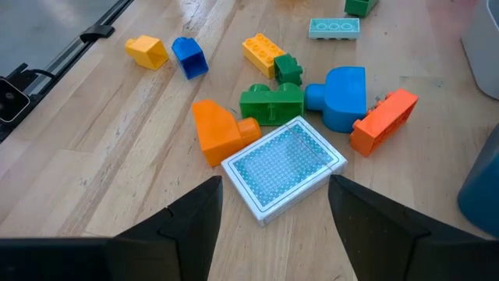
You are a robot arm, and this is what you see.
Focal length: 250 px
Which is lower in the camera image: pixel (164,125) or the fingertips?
the fingertips

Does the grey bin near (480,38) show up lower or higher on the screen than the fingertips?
higher

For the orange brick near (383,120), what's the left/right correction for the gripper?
10.5 centimetres right

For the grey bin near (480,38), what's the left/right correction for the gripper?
22.7 centimetres right

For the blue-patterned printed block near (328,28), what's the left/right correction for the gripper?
9.2 centimetres right

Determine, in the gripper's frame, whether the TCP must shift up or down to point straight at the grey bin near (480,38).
up

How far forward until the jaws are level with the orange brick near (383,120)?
11.5 centimetres

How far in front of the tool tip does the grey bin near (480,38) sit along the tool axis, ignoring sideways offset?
18.4 centimetres

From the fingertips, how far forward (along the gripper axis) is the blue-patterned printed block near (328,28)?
26.8 centimetres

